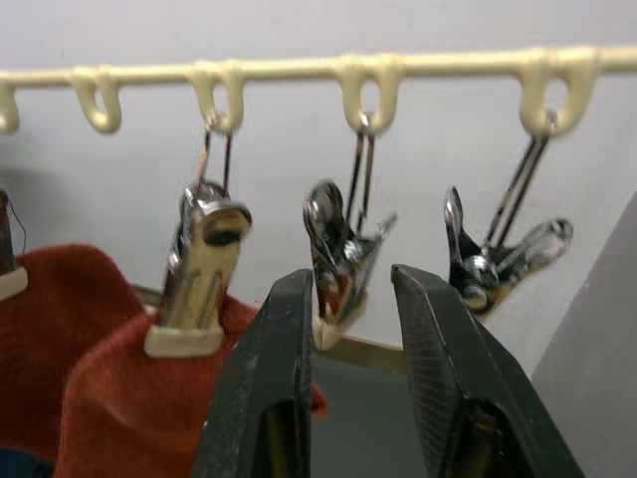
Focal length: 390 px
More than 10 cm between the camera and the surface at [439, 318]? No
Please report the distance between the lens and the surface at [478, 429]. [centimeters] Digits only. 6.3
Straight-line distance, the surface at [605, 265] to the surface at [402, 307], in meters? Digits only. 0.878
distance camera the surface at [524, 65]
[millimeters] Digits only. 140
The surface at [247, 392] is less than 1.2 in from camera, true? No
